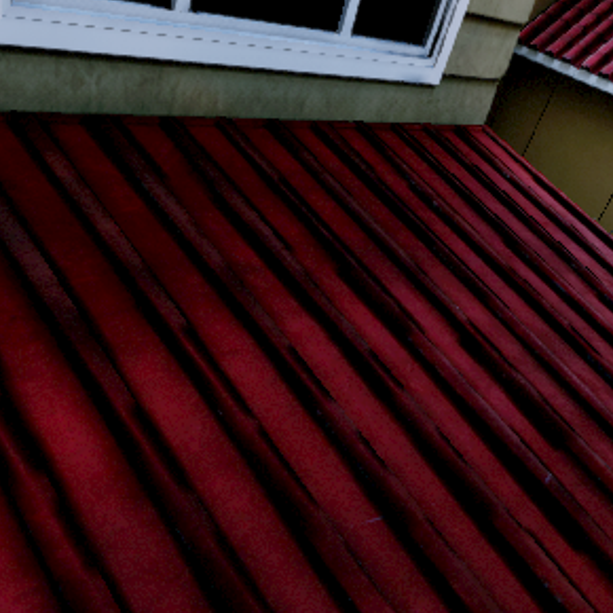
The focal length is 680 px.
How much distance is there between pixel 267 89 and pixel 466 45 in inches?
43.9

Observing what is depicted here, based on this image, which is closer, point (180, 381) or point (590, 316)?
point (180, 381)

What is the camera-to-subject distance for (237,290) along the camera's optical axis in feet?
5.91

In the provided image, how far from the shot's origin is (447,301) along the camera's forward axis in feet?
7.20

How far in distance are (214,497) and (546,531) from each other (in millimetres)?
862

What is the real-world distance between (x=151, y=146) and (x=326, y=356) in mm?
905

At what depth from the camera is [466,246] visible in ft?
8.44

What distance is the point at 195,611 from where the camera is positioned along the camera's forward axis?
1123mm

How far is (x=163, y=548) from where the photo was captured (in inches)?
46.8

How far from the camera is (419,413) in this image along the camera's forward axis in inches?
68.2

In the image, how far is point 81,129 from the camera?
208 centimetres

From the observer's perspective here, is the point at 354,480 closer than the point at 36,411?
No

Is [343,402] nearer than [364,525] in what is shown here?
No

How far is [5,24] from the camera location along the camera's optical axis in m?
1.87

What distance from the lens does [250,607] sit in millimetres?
1146

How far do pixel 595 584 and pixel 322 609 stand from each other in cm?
75

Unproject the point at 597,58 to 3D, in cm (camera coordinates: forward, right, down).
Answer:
(1263, 508, -424)

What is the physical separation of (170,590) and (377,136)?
7.29 ft

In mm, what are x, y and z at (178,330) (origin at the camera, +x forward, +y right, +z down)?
(1597, -303, 66)

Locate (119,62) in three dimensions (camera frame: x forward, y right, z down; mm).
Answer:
(2149, -568, -720)

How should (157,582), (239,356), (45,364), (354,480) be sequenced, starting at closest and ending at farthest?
(157,582)
(45,364)
(354,480)
(239,356)

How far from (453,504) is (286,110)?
1.69 meters

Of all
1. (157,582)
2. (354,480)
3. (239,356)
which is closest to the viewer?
(157,582)
